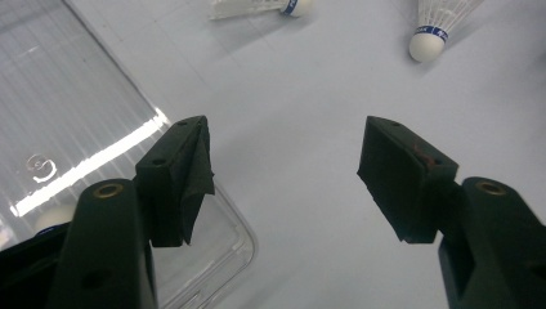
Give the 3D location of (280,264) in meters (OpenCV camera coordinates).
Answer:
(0.005, 0.078, 0.198)

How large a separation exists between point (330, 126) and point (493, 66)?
176 mm

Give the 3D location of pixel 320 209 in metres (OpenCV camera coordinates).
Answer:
(0.035, 0.041, 0.210)

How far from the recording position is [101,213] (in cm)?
6.6

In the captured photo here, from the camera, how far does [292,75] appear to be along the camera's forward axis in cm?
22.7

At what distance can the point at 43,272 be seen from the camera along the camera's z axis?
2.44 inches

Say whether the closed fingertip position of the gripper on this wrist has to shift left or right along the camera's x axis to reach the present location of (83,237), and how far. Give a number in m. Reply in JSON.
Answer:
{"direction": "left", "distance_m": 0.045}

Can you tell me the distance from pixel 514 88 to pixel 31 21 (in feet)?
1.330

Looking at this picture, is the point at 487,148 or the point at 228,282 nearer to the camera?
the point at 228,282

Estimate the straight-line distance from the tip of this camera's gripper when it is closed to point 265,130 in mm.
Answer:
109

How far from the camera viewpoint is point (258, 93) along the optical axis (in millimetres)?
220

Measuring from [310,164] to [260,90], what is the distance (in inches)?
2.74

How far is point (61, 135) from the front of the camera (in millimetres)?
191

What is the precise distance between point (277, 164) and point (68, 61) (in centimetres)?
16.9

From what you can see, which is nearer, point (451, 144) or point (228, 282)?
point (228, 282)

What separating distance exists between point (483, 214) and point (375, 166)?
0.039 metres

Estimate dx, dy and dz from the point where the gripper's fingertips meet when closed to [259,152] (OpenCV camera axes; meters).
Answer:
(-0.015, 0.003, 0.103)

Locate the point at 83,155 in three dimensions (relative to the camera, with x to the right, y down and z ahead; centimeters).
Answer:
(-13.1, 0.0, 19.1)

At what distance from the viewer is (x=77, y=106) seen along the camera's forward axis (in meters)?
0.197

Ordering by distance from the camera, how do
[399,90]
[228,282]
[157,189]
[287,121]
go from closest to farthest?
[157,189] → [228,282] → [287,121] → [399,90]

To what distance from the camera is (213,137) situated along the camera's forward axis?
208 mm

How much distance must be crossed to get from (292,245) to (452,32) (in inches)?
9.57

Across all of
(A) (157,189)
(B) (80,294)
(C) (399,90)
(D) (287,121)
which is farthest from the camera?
(C) (399,90)

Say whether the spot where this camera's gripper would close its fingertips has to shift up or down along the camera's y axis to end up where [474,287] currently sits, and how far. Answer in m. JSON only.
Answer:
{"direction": "down", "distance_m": 0.032}

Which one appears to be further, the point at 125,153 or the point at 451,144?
the point at 451,144

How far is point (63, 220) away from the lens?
158 mm

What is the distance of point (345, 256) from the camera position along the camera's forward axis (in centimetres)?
20.6
